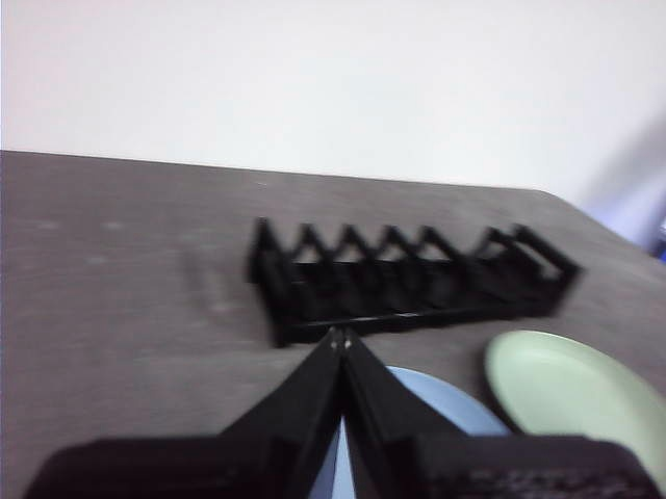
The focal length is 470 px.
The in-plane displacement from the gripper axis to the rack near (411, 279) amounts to 3.2 in right and 5.9 in down.
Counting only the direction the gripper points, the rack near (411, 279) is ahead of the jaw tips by 15.1 in.
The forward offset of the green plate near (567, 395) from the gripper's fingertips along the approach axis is 11.6 in.
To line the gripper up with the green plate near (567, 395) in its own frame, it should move 9.3 in right and 9.6 in down.
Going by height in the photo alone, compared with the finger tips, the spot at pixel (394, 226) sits higher.
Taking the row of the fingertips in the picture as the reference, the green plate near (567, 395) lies below it.
